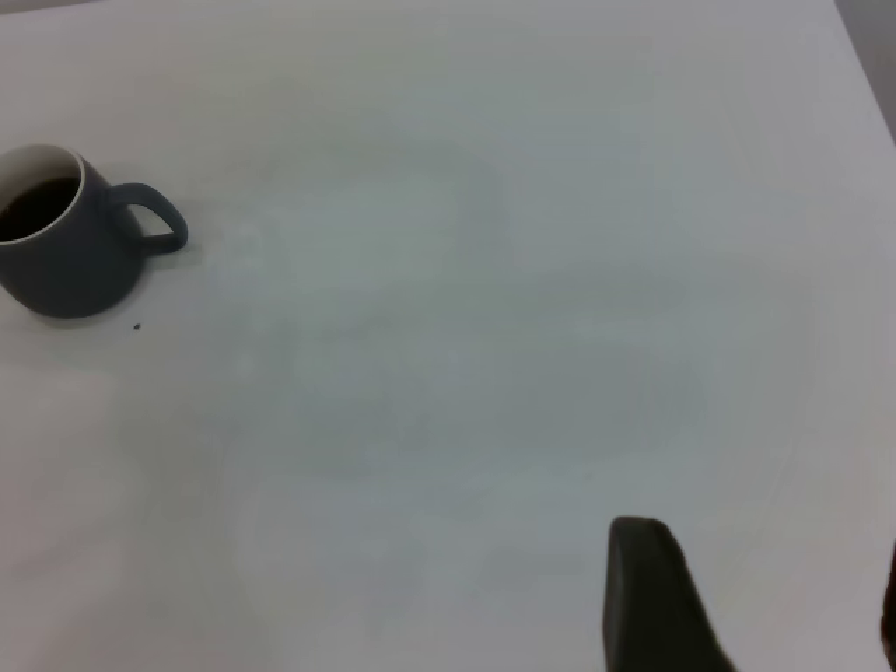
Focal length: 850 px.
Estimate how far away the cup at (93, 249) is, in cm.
55.9
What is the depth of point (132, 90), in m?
0.658
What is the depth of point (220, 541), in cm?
48.3
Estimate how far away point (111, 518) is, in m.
0.494
